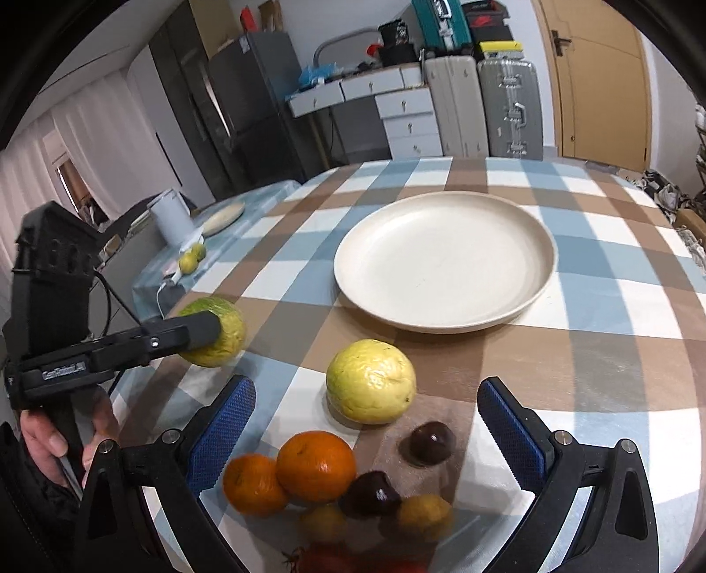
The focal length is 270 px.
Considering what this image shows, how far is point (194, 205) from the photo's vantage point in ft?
5.24

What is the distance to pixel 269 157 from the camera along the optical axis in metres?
1.86

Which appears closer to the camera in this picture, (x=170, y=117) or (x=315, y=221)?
(x=315, y=221)

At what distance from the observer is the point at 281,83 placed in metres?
1.44

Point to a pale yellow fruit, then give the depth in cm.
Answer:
[370, 381], 13.1 cm

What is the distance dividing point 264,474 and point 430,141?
180.2 centimetres

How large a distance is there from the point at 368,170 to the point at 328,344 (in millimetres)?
417

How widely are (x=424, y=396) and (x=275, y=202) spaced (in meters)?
0.88

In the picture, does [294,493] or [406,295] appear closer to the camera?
[294,493]

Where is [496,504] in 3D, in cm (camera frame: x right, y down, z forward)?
(6.8, 10.4, 10.1)

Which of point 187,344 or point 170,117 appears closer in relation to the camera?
point 187,344

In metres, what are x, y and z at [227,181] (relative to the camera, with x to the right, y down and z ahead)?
(-1.394, -1.257, 2.282)

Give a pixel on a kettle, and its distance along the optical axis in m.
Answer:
(170, 215), 0.817 m

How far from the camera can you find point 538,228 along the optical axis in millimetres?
206

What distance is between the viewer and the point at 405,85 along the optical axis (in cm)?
121.8

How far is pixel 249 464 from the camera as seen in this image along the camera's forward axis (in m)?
0.12

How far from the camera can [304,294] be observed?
0.27 metres

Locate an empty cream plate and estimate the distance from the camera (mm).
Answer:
(353,282), 234 mm

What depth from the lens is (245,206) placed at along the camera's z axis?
0.89m

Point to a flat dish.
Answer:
[224,215]

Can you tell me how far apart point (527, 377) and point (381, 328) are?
0.11 metres
